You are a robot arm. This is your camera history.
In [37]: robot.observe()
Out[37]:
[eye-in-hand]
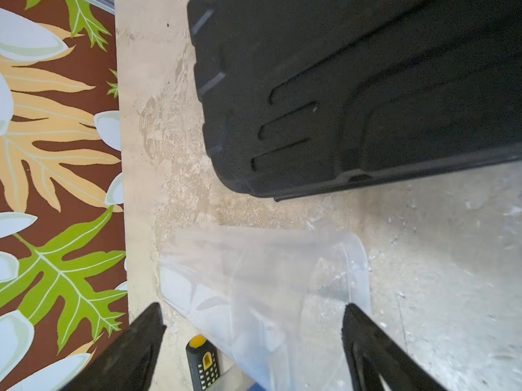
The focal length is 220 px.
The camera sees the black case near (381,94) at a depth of 0.07 meters.
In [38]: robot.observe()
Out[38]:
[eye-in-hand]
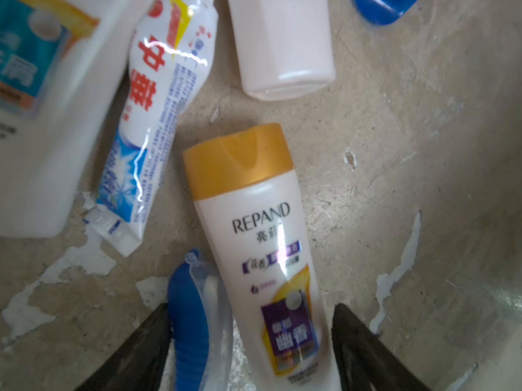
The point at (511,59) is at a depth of 0.13 meters.
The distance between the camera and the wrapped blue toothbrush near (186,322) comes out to 0.08 meters.
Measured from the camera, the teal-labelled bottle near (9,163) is 0.06 meters away.
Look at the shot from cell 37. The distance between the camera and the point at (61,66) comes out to 0.33 meters.
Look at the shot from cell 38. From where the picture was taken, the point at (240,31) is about 0.07 meters away.
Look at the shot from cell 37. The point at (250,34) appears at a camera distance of 0.10 meters.
